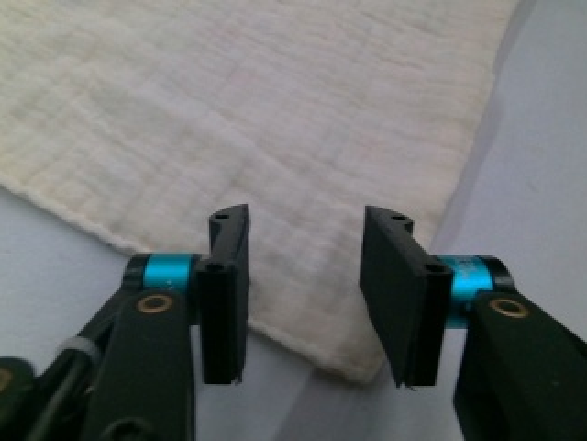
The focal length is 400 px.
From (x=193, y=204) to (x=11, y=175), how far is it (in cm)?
5.8

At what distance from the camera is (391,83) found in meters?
0.158

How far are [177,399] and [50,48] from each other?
0.152 m

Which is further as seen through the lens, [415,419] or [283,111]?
[283,111]

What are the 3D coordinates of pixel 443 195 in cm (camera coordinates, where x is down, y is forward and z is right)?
(-0.8, 13.5, 4.9)

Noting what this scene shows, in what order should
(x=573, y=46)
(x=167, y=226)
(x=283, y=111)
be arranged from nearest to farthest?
(x=167, y=226) → (x=283, y=111) → (x=573, y=46)

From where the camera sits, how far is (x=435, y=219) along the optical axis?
0.425 feet

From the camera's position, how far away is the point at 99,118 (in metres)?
0.132

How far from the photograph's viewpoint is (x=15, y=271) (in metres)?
0.104

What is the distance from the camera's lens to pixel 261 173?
130 mm

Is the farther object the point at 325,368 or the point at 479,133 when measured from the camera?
the point at 479,133

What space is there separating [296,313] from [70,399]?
64 mm

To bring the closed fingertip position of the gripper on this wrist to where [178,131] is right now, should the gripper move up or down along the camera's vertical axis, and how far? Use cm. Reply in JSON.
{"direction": "up", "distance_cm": 3.8}

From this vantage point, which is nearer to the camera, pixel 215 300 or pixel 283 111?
pixel 215 300

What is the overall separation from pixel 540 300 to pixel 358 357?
5.5 cm

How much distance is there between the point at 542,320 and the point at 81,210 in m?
0.116

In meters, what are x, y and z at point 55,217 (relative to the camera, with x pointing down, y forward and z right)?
(-0.001, 0.113, -0.070)

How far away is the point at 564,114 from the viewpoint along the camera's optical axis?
0.529 ft

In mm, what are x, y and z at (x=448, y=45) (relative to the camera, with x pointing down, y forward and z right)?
(-75, 173, 66)

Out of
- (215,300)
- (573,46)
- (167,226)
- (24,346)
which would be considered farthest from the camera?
(573,46)

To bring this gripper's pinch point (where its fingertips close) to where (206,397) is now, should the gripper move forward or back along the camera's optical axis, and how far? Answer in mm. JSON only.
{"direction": "back", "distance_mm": 18}

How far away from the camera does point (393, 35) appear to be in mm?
172

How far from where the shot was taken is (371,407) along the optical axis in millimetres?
101

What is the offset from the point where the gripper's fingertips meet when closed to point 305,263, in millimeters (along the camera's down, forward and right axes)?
(5, 3, 1)

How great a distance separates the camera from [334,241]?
12.1 cm

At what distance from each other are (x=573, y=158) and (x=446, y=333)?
0.098 metres

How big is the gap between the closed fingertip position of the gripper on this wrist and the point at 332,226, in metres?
0.015
